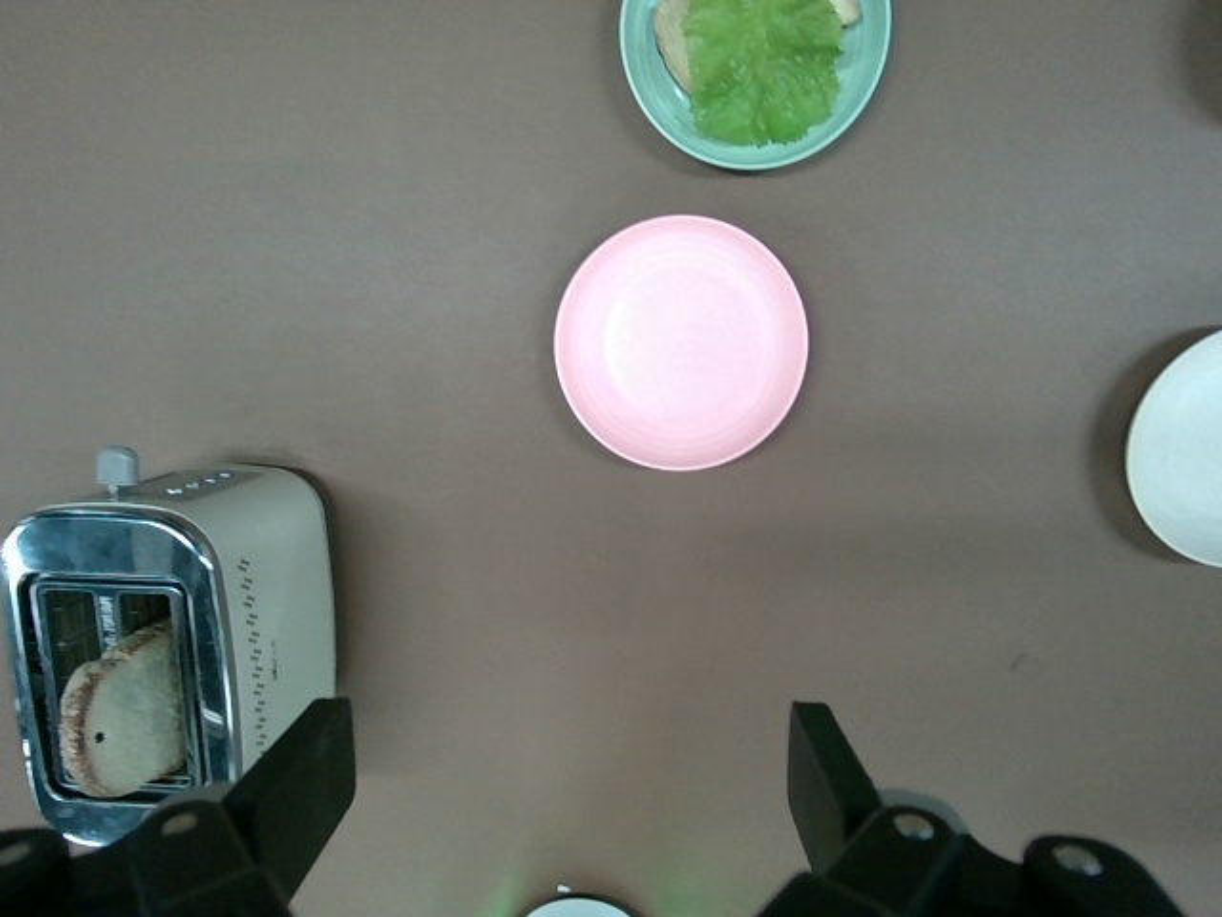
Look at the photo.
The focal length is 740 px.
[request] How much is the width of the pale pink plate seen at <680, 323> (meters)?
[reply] 0.203 m
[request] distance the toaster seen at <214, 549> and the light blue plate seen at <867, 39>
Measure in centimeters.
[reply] 59.0 cm
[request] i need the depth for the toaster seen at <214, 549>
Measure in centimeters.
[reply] 49.0 cm
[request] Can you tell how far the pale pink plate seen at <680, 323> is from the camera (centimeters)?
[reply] 60.5 cm
